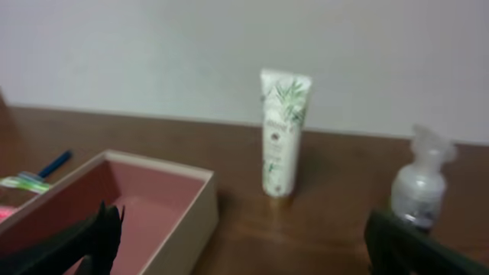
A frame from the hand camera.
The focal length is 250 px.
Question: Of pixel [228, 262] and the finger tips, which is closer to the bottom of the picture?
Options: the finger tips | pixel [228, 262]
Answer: pixel [228, 262]

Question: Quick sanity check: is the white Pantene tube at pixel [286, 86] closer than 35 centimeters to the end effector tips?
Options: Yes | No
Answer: Yes

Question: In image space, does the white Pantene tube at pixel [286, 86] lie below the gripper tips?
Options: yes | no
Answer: no

